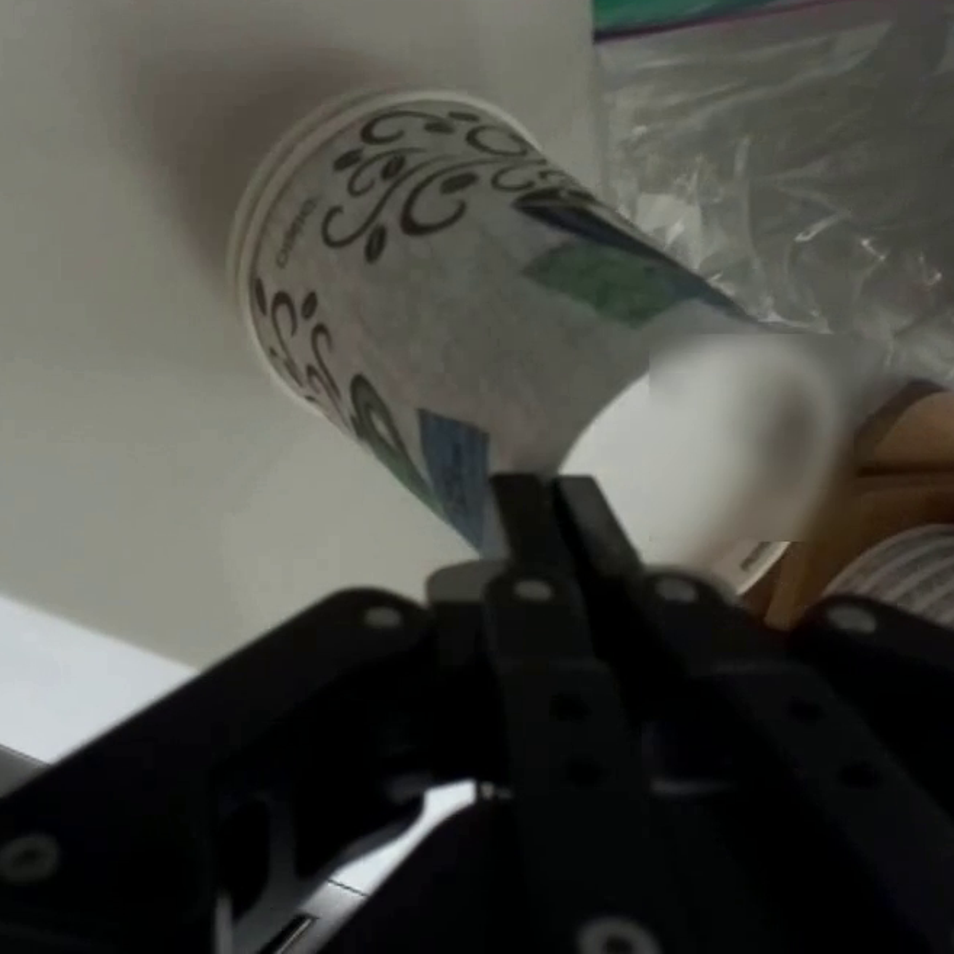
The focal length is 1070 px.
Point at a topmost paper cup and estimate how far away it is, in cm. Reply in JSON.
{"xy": [472, 317], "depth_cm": 18.3}
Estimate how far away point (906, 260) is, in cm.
34.6
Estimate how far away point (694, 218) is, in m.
0.317
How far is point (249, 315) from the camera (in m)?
0.278
